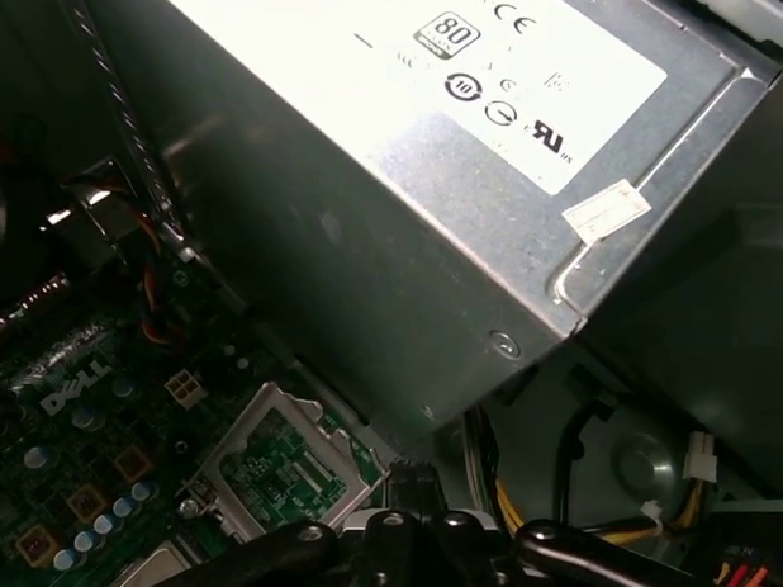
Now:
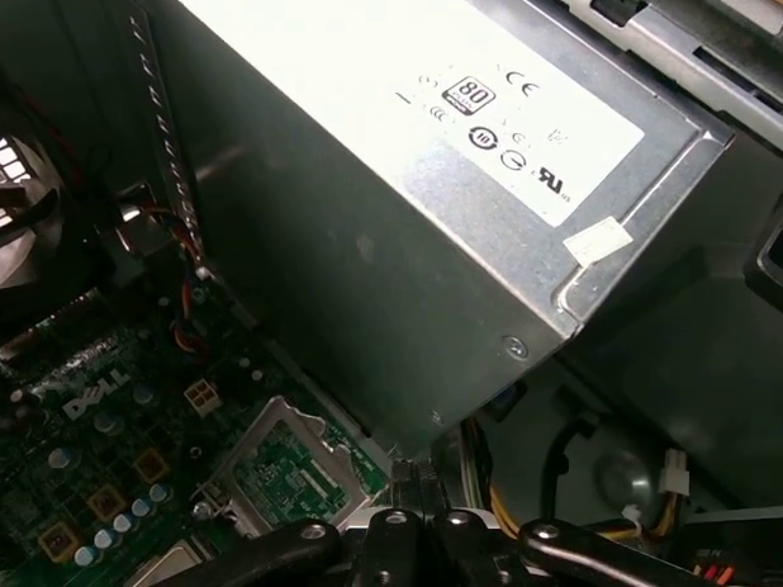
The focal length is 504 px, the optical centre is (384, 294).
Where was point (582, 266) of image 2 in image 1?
[586, 244]
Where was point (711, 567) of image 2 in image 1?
[740, 567]
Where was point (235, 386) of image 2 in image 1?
[222, 374]
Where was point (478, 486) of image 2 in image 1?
[482, 477]
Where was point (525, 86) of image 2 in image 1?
[517, 21]
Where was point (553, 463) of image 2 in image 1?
[566, 448]
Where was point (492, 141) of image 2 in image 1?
[474, 90]
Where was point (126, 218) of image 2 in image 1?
[93, 199]
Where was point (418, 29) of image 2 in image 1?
out of view
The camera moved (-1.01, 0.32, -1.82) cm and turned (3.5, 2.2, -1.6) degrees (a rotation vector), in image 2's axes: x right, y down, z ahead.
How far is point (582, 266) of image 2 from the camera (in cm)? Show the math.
In image 1: (586, 244)
Lens distortion: small
With the camera's turn undone = (586, 244) rotated by (-3.5, -2.2, 1.6) degrees = (564, 281)
Disparity in x = 564 - 582 = -18 px
Pixels from centre = 564 - 384 = 180 px
Depth = (focal length * move right - pixels from centre * move ahead) / disparity = (504 * (-1.01) - 180 * (-1.82)) / (-18) = (-509.04 - (-327.6)) / (-18) = -181.44 / (-18) = 10.1 cm
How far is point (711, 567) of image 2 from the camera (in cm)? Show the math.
In image 1: (740, 567)
Lens distortion: small
With the camera's turn undone = (740, 567) rotated by (-3.5, -2.2, 1.6) degrees = (716, 610)
Disparity in y = 610 - 567 = 43 px
Pixels from centre = 610 - 294 = 316 px
Depth = (focal length * move down - pixels from centre * move ahead) / disparity = (504 * 0.32 - 316 * (-1.82)) / 43 = (161.28 - (-575.12)) / 43 = 736.4 / 43 = 17.1 cm
